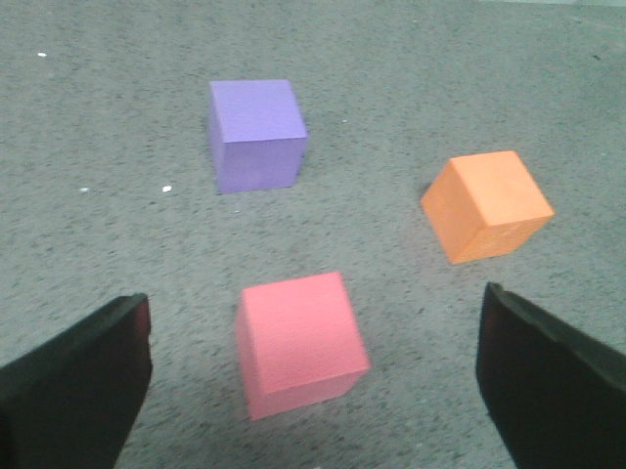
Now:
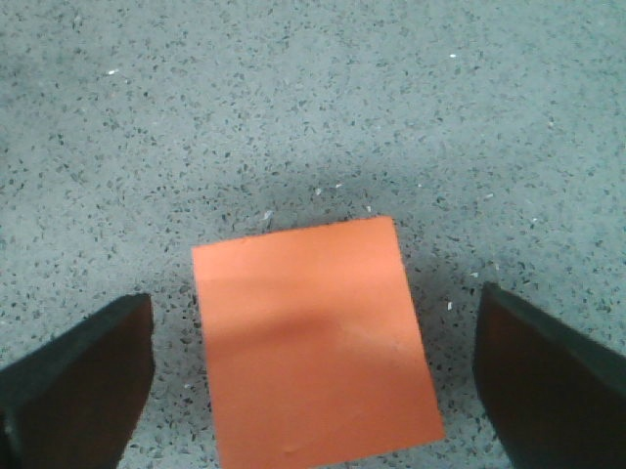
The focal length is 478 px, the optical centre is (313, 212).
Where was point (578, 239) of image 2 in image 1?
[568, 186]
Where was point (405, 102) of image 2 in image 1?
[476, 132]
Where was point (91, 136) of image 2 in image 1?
[346, 146]
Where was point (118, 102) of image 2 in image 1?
[353, 132]
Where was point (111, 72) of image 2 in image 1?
[345, 120]
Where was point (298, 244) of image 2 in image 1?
[484, 157]
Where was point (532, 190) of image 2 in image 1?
[542, 167]
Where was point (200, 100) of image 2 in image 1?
[387, 131]
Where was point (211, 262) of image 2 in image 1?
[458, 161]
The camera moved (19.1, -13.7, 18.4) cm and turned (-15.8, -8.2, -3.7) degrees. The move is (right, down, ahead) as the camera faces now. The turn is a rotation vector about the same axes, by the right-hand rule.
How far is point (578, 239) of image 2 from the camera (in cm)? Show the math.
Same point in image 1: (568, 186)
Lens distortion: small
With the camera's turn undone = (568, 186) rotated by (15.8, 8.2, 3.7) degrees = (687, 61)
Shift in y = 61 - 239 = -178 px
Pixels from centre = 61 - 212 = -151 px
Depth = (focal length * move down - pixels from centre * move ahead) / shift = (478 * (-13.7) - (-151) * 18.4) / (-178) = (-6548.6 - (-2778.4)) / (-178) = -3770.2 / (-178) = 21.2 cm
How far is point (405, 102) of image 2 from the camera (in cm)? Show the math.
Same point in image 1: (476, 132)
Lens distortion: small
With the camera's turn undone = (476, 132) rotated by (15.8, 8.2, 3.7) degrees = (587, -9)
Shift in x = 587 - 405 = 182 px
Pixels from centre = 587 - 313 = 274 px
Depth = (focal length * move right - pixels from centre * move ahead) / shift = (478 * 19.1 - 274 * 18.4) / 182 = (9129.8 - 5041.6) / 182 = 4088.2 / 182 = 22.5 cm
